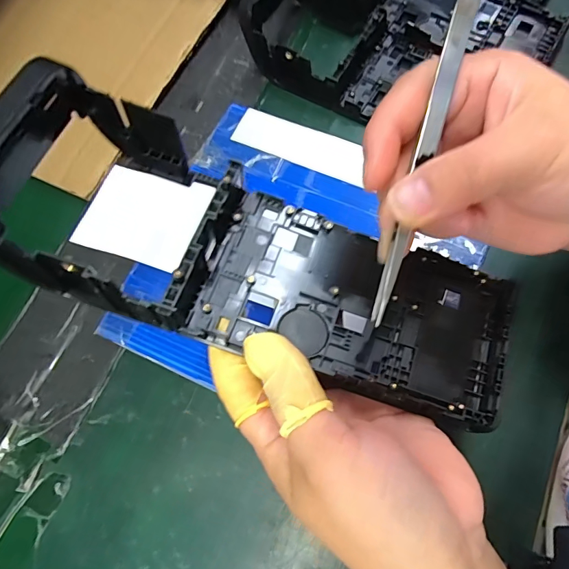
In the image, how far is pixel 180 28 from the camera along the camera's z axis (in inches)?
14.16

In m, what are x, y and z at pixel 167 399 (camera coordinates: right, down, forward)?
(-0.070, 0.072, 0.258)

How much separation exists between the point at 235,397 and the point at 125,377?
0.128 metres

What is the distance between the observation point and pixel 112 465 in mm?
249

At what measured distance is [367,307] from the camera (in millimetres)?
185

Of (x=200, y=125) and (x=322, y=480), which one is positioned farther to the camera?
(x=200, y=125)

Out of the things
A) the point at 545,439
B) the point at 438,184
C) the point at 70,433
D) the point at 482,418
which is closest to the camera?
the point at 438,184

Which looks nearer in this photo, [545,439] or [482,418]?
[482,418]

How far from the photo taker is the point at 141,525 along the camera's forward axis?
0.233m

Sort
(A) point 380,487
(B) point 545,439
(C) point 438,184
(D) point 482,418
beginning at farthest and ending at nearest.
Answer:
(B) point 545,439 > (D) point 482,418 > (C) point 438,184 > (A) point 380,487

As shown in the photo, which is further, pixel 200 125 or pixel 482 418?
pixel 200 125

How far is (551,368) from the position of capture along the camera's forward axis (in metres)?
0.226

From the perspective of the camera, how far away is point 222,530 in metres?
0.226

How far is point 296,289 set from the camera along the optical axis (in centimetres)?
18.6

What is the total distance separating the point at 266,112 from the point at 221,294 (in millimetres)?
190

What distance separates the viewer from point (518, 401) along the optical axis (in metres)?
0.228

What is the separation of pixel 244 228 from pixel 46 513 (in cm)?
20.5

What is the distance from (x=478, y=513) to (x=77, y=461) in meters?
0.227

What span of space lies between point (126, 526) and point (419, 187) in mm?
237

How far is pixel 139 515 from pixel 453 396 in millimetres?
189

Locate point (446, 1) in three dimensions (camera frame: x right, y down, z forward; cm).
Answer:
(13.0, -22.0, 33.8)

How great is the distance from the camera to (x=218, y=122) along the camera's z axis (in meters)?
0.320

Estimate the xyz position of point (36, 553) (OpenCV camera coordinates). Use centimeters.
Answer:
(-13.9, 15.4, 23.8)
